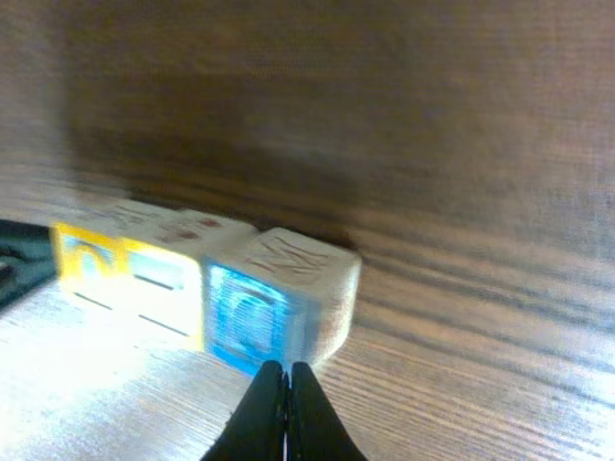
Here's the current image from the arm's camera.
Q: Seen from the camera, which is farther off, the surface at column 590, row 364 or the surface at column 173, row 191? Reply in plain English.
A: The surface at column 173, row 191, by depth.
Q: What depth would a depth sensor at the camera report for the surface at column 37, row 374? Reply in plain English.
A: 23.2 cm.
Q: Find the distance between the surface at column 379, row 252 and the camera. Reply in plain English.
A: Its depth is about 11.8 cm.
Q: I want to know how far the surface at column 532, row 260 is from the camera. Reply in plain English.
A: I'd say 10.2 cm.
